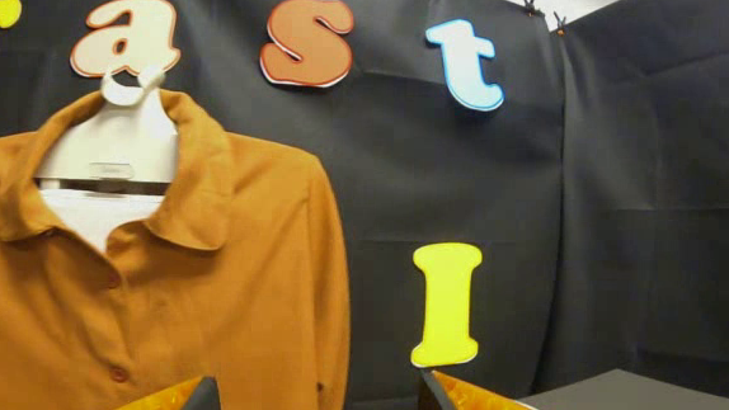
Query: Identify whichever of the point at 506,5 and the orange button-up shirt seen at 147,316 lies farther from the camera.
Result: point at 506,5
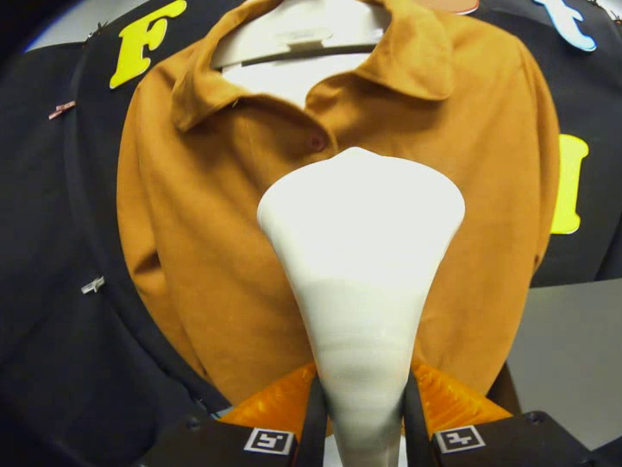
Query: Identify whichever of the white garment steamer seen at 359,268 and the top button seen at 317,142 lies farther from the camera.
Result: top button
